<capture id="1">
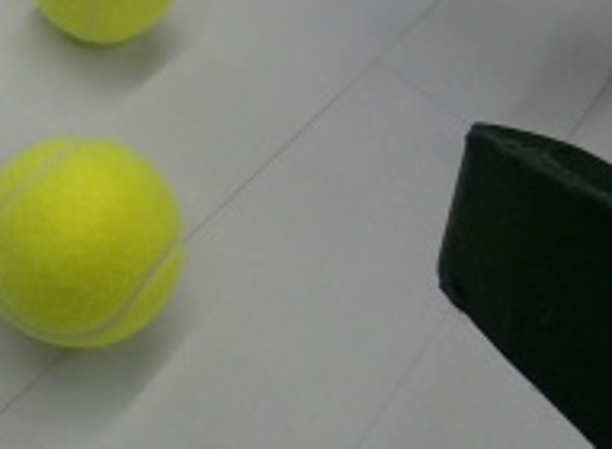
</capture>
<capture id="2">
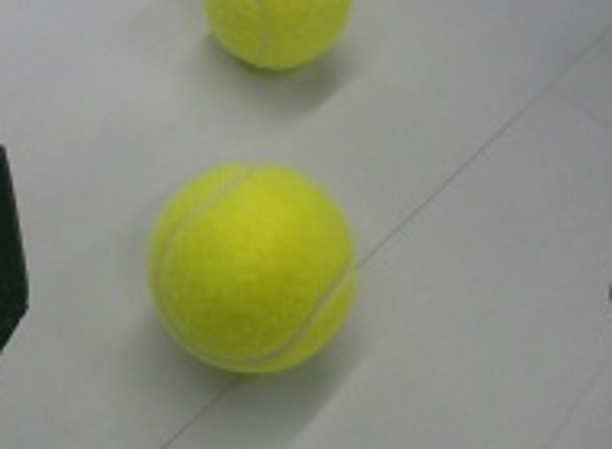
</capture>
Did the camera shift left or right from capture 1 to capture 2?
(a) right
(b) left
b
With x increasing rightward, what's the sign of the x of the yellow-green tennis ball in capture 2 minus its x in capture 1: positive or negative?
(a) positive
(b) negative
a
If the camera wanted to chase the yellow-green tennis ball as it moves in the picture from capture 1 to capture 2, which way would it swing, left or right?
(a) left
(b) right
b
